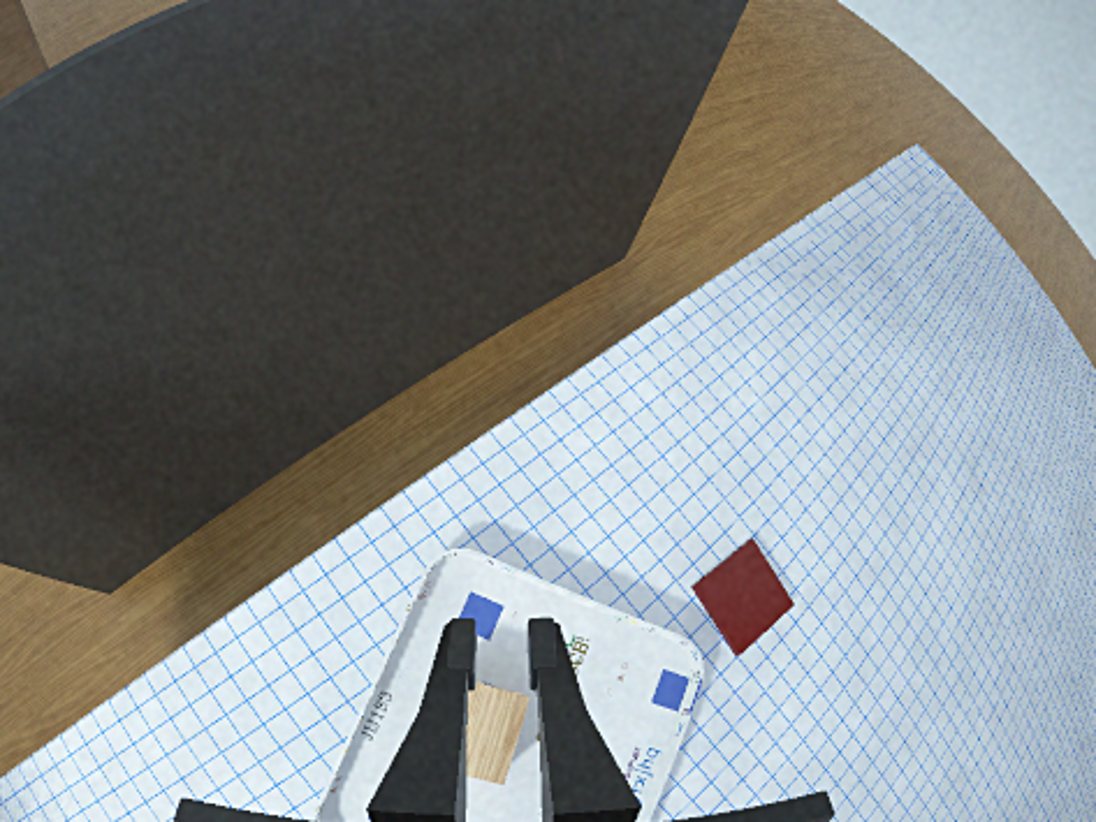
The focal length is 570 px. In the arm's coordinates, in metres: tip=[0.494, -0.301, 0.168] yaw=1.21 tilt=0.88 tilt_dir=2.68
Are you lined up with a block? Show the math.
Block: at (492, 730)
Going straight down, the gripper lands at: (460, 641)
Gap right in the image ≈ 0.015 m
Gap up in the image ≈ -0.046 m
Image right, in the arm's axes = (cos(yaw), sin(yaw)) = (cos(1.21), sin(1.21)) = (0.353, 0.936)
Image up, in the arm's axes = (-sin(yaw), cos(yaw)) = (-0.936, 0.353)
Move = gap right · image right + gap up · image up = 0.015 · (0.353, 0.936) + (-0.046) · (-0.936, 0.353) = (0.048, -0.002) m
Target = tip + move = (0.494, -0.301) + (0.048, -0.002) = (0.542, -0.303) m
Length of the move = √(0.048² + (-0.002)²) = 0.048 m
Lined up (within 0.02 m)? 0.048 ≥ 0.02, so no
